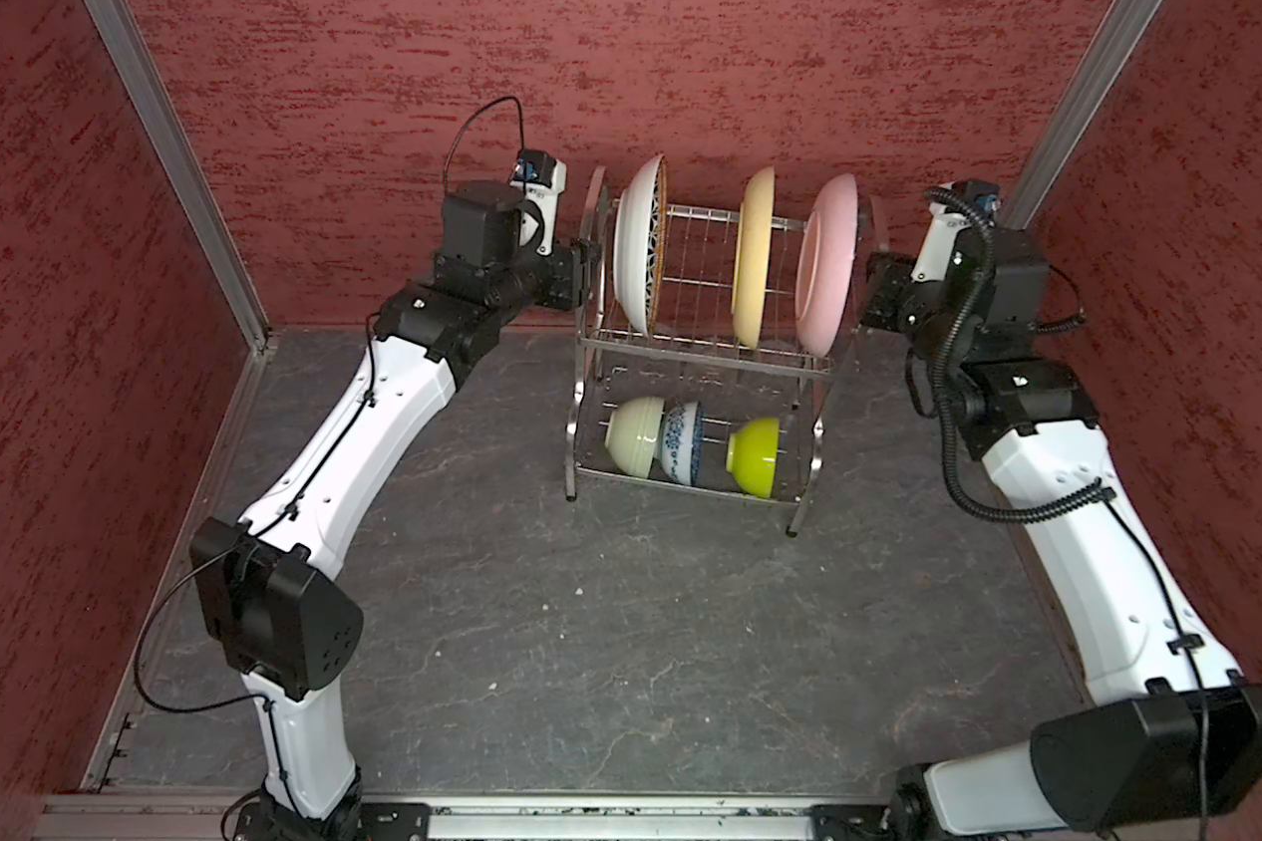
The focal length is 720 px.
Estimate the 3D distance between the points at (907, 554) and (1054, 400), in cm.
52.0
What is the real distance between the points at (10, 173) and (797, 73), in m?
0.89
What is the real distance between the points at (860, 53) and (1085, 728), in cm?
77.7
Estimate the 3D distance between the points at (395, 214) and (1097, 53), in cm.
93.9
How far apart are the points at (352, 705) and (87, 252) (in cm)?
61.1
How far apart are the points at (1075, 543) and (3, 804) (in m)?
0.98
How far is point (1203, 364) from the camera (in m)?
0.77
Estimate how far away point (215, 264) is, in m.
1.13
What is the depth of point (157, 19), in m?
0.88
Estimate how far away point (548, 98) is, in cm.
93.2
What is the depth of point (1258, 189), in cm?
70.8
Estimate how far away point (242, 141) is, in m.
0.99
